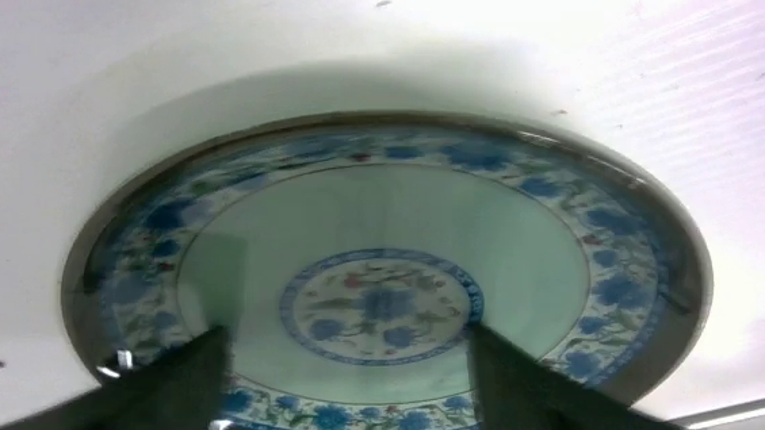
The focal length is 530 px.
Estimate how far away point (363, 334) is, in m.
0.14
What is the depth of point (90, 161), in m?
0.10
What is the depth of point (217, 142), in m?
0.10
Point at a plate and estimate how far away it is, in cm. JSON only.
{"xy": [345, 240], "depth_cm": 11.4}
